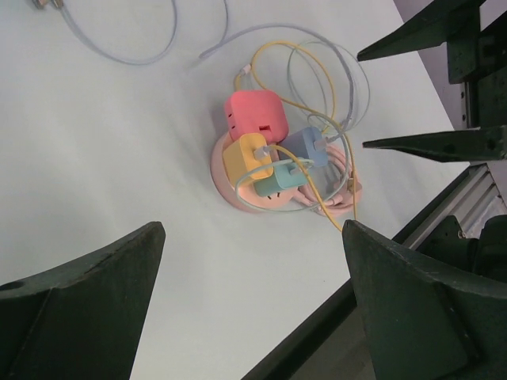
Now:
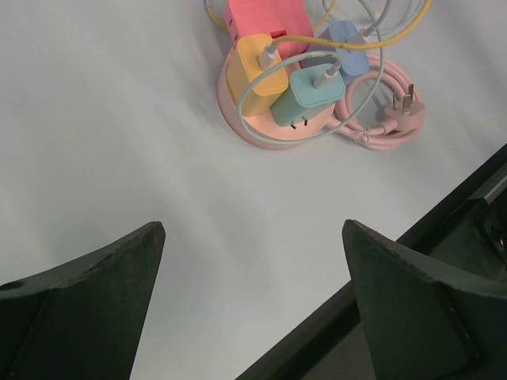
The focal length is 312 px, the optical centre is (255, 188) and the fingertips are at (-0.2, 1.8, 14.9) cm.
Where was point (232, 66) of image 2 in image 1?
[230, 150]
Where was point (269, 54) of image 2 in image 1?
[264, 152]
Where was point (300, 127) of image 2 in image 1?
[274, 198]
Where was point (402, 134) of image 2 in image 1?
[345, 205]
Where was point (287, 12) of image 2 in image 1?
[271, 113]
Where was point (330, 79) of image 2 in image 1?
[303, 172]
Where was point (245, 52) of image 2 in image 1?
[244, 145]
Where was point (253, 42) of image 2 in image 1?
[251, 139]
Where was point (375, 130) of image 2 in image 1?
[327, 202]
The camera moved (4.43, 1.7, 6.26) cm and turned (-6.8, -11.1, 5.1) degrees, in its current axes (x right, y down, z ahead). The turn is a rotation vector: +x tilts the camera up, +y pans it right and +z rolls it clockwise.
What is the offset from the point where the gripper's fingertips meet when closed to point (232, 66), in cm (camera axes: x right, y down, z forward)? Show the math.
In image 1: (230, 150)
Lens distortion: small
With the camera's turn undone = (230, 150) rotated by (6.8, 11.1, -5.1) degrees = (286, 111)
Disparity in x = 286 - 232 = 54 px
Pixels from centre = 286 - 255 = 31 px
Depth = (focal length * move right - pixels from centre * move ahead) / disparity = (312 * 4.43 - 31 * 6.26) / 54 = (1382.16 - 194.06) / 54 = 1188.1 / 54 = 22.0 cm
Right of the camera = (x - centre x) * depth / focal length = (232 - 255) * 22.0 / 312 = -1.6 cm
Down from the camera = (y - centre y) * depth / focal length = (66 - 188) * 22.0 / 312 = -8.6 cm
From the fingertips = (right, down, depth) - fingertips = (-1.6, -8.6, 22.0) - (-0.2, 1.8, 14.9) = (-1.4, -10.4, 7.1) cm
If I closed now, would that point be between the fingertips? no
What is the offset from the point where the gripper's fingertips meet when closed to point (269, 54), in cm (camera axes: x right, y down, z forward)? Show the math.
In image 1: (264, 152)
Lens distortion: small
With the camera's turn undone = (264, 152) rotated by (6.8, 11.1, -5.1) degrees = (321, 109)
Disparity in y = 109 - 54 = 55 px
Pixels from centre = 109 - 188 = -79 px
Depth = (focal length * move down - pixels from centre * move ahead) / disparity = (312 * 1.7 - (-79) * 6.26) / 55 = (530.4 - (-494.54)) / 55 = 1024.94 / 55 = 18.6 cm
Right of the camera = (x - centre x) * depth / focal length = (269 - 255) * 18.6 / 312 = 0.8 cm
Down from the camera = (y - centre y) * depth / focal length = (54 - 188) * 18.6 / 312 = -8.0 cm
From the fingertips = (right, down, depth) - fingertips = (0.8, -8.0, 18.6) - (-0.2, 1.8, 14.9) = (1.0, -9.8, 3.7) cm
If I closed now, would that point be between the fingertips? no
